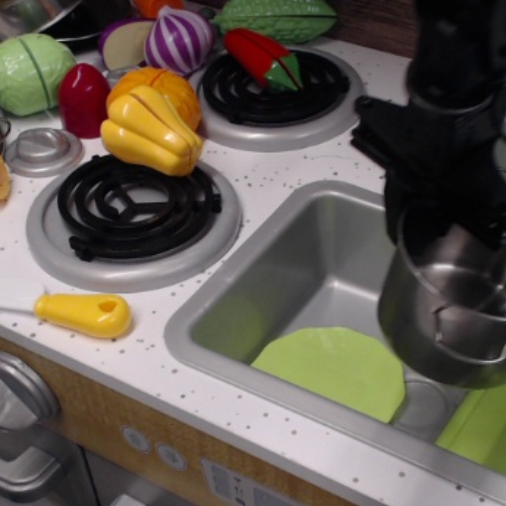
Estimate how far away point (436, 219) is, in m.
0.440
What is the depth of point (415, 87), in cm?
38.8
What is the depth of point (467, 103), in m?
0.383
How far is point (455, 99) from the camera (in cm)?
38.3
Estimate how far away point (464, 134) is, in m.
0.404
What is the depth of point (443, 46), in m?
0.368
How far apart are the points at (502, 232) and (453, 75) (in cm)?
8.5
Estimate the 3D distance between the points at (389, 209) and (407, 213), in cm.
1.2
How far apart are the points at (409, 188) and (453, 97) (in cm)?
7.0
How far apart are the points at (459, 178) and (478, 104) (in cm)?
4.5
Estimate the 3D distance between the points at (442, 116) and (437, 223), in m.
0.068
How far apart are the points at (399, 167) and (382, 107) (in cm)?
3.1
